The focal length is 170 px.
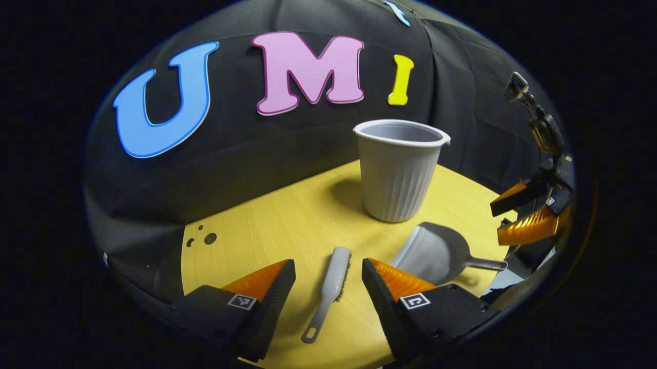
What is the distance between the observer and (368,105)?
0.531 m

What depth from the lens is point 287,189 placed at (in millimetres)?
581

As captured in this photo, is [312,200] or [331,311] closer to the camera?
[331,311]

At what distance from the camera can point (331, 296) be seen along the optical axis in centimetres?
23.2

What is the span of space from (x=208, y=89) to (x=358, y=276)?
1.964 feet

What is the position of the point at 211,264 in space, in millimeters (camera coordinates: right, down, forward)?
(-313, 235, 314)

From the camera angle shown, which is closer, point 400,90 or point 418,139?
point 418,139

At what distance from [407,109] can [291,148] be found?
611mm

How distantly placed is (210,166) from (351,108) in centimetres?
49.8

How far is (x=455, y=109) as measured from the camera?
68.9 cm

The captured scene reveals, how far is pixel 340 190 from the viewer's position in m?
0.559

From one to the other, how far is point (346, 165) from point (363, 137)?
395mm

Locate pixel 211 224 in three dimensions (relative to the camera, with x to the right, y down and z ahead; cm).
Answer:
(-39.0, 14.0, 43.9)

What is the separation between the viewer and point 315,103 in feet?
1.402

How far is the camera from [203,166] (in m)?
0.368

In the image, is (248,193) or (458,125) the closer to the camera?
(248,193)

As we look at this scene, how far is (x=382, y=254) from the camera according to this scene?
0.345m

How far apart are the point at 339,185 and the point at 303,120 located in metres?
0.283

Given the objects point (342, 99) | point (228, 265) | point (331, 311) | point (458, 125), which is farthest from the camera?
point (458, 125)

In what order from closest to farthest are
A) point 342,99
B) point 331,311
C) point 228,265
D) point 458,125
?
1. point 331,311
2. point 228,265
3. point 342,99
4. point 458,125

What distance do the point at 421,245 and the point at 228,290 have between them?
1.211 ft

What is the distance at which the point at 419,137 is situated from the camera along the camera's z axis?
0.375m

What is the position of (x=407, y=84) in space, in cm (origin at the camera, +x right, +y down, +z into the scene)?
(37.7, -55.3, 55.9)
